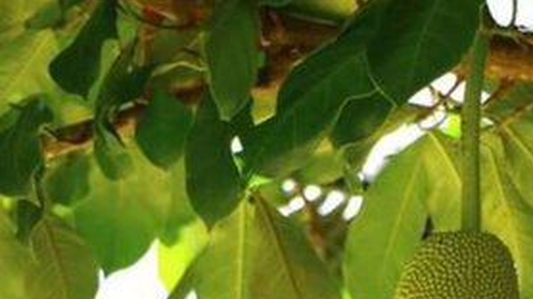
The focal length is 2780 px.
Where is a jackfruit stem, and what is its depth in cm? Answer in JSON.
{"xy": [472, 133], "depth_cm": 213.1}
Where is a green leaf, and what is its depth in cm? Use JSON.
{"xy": [231, 298], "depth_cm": 249.7}
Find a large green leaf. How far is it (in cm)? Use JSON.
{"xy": [388, 229], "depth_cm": 237.0}
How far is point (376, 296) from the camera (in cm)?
239.0
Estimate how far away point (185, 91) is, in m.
2.27
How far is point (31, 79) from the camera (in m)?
2.44
